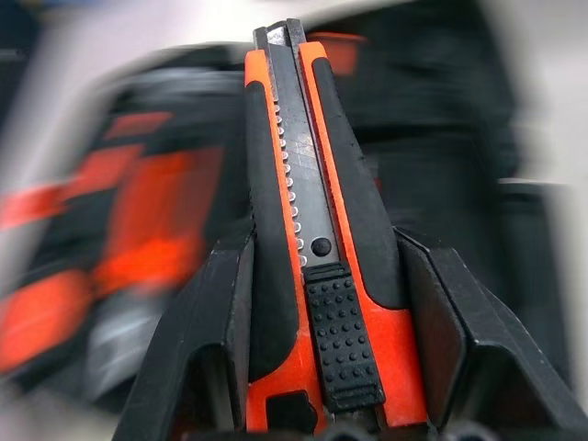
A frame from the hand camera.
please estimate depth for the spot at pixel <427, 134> 6.5 inches
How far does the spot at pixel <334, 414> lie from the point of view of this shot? 2.8 inches
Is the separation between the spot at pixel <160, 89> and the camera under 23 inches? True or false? True
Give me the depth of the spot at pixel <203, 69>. 9.2 inches
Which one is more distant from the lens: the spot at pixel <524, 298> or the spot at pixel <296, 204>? The spot at pixel <524, 298>
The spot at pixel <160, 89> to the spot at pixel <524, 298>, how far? 9.3 inches
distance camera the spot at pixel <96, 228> 7.6 inches
